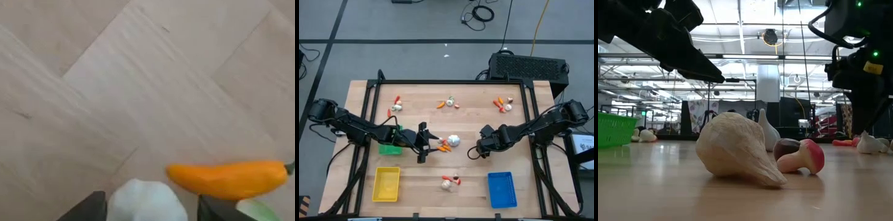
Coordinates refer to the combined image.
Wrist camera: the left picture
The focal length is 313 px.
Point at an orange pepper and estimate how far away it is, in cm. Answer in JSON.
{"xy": [231, 178], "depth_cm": 13.8}
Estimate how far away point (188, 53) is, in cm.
14.5
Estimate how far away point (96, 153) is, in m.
0.142
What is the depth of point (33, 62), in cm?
13.8
